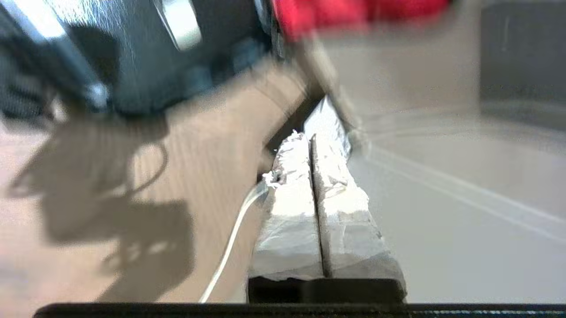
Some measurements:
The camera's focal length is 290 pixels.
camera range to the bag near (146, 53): 22 cm.
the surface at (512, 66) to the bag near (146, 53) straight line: 33 cm.
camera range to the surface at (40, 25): 19 cm.
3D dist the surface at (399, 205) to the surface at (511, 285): 21 cm.
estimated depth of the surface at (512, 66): 27 cm.
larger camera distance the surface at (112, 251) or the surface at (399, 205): The surface at (399, 205).
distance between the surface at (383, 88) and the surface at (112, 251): 49 cm.
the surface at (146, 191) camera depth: 44 cm.
